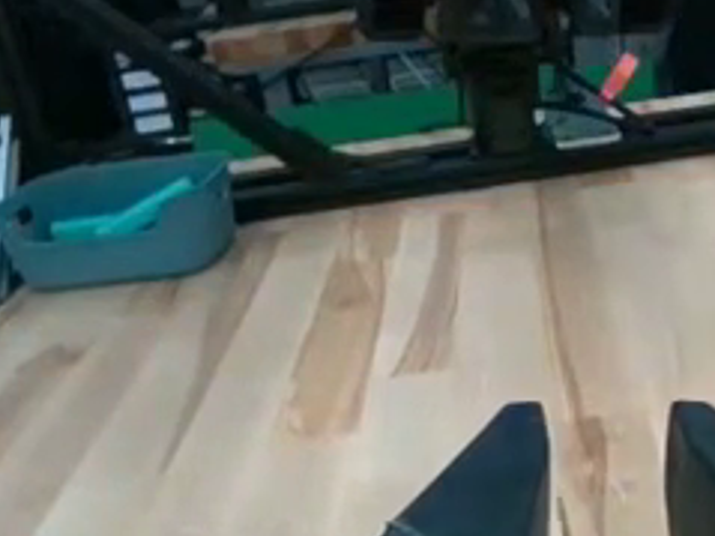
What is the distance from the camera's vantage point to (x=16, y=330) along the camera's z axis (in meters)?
0.67

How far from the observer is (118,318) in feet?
2.15

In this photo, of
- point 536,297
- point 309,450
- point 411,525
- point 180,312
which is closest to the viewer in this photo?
point 411,525

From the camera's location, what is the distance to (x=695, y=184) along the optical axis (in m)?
0.67

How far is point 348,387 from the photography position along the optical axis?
19.68 inches

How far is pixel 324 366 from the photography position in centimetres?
52.8

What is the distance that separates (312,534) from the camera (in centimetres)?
39.2

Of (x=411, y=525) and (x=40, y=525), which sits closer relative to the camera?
(x=411, y=525)

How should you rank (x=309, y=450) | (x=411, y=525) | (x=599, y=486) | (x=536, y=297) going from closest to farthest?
(x=411, y=525) → (x=599, y=486) → (x=309, y=450) → (x=536, y=297)

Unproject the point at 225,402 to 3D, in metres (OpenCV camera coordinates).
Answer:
(-0.064, 0.068, 0.512)

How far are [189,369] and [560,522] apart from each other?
0.26m

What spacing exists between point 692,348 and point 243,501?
220 mm

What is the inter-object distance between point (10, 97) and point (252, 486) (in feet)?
1.52

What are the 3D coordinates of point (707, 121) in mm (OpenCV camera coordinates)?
(285, -120, 761)

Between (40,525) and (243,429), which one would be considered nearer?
(40,525)

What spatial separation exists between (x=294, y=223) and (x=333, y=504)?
38.1cm

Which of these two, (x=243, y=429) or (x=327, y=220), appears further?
(x=327, y=220)

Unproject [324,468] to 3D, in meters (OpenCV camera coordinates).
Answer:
(-0.012, 0.088, 0.434)

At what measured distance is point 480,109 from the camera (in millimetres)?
732

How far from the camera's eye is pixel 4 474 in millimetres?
493

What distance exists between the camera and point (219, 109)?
757mm

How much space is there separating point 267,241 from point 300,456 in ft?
1.02

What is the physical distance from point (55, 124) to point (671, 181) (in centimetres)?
47.6
